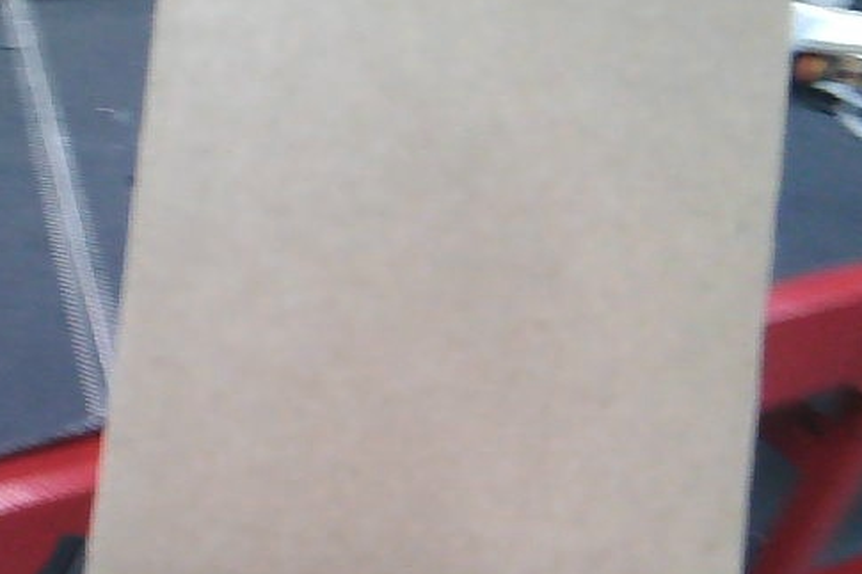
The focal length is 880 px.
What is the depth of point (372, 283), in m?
0.075
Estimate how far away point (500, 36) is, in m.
0.075
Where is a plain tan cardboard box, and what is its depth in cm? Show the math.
Pixel: (416, 544)
Opposite edges: (121, 352), (755, 411)
Size in the image = √((755 − 121)² + (411 − 352)²) = 637 px
True size ≈ 5.5 cm
Depth = focal length × true size ÷ size in the image = 880 × 5.5 ÷ 637 = 7.6 cm
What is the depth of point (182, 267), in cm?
7.5
